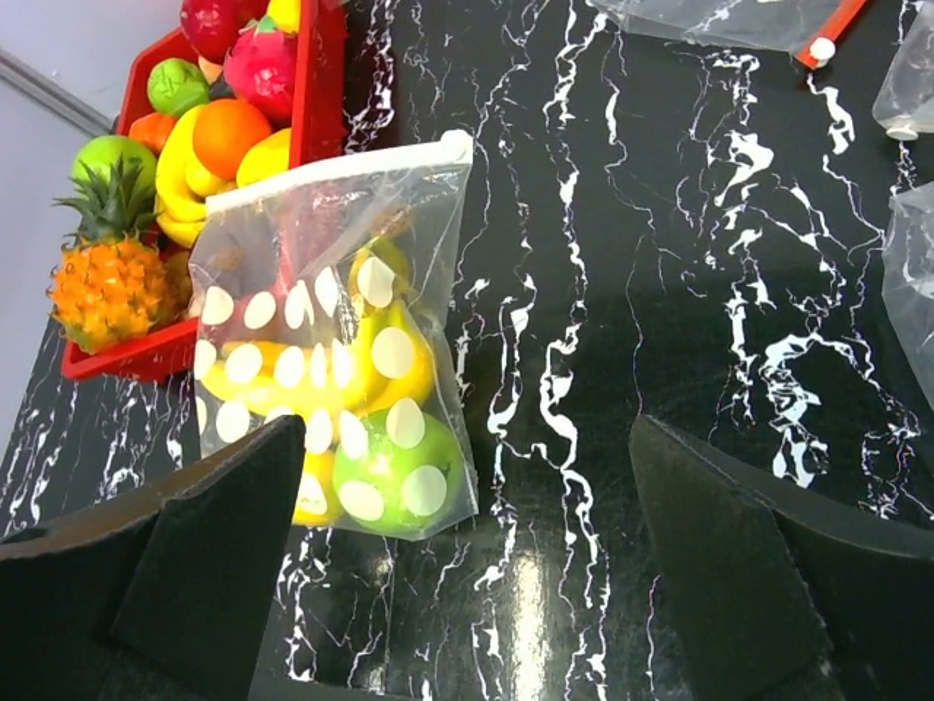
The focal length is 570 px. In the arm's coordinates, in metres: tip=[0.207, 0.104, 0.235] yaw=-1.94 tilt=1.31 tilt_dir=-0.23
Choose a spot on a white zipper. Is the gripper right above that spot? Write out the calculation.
White zipper: at (453, 149)
Where the gripper would land: (653, 522)
Error right in the picture ~ -0.059 m
Error up in the picture ~ 0.196 m
Picture right, in the arm's axes = (cos(yaw), sin(yaw)) = (cos(-1.94), sin(-1.94)) = (-0.361, -0.933)
Picture up, in the arm's axes = (-sin(yaw), cos(yaw)) = (0.933, -0.361)
Move = error right * picture right + error up * picture up = -0.059 * (-0.361, -0.933) + 0.196 * (0.933, -0.361) = (0.204, -0.016) m
New position = tip + move = (0.207, 0.104) + (0.204, -0.016) = (0.411, 0.088) m
Distance to move = sqrt(0.204**2 + (-0.016)**2) = 0.205 m
Lined up (within 0.02 m)? 0.205 >= 0.02, so no
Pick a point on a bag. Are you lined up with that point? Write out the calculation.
Bag: at (323, 263)
Where the gripper would land: (653, 522)
Error right in the picture ~ -0.159 m
Error up in the picture ~ 0.156 m
Picture right, in the arm's axes = (cos(yaw), sin(yaw)) = (cos(-1.94), sin(-1.94)) = (-0.361, -0.933)
Picture up, in the arm's axes = (-sin(yaw), cos(yaw)) = (0.933, -0.361)
Move = error right * picture right + error up * picture up = -0.159 * (-0.361, -0.933) + 0.156 * (0.933, -0.361) = (0.203, 0.092) m
New position = tip + move = (0.207, 0.104) + (0.203, 0.092) = (0.410, 0.196) m
Distance to move = sqrt(0.203**2 + 0.092**2) = 0.223 m
Lined up (within 0.02 m)? 0.223 >= 0.02, so no
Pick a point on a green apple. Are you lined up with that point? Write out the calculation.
Green apple: at (400, 460)
Where the gripper would land: (653, 522)
Error right in the picture ~ -0.122 m
Error up in the picture ~ 0.034 m
Picture right, in the arm's axes = (cos(yaw), sin(yaw)) = (cos(-1.94), sin(-1.94)) = (-0.361, -0.933)
Picture up, in the arm's axes = (-sin(yaw), cos(yaw)) = (0.933, -0.361)
Move = error right * picture right + error up * picture up = -0.122 * (-0.361, -0.933) + 0.034 * (0.933, -0.361) = (0.076, 0.102) m
New position = tip + move = (0.207, 0.104) + (0.076, 0.102) = (0.283, 0.206) m
Distance to move = sqrt(0.076**2 + 0.102**2) = 0.127 m
Lined up (within 0.02 m)? 0.127 >= 0.02, so no
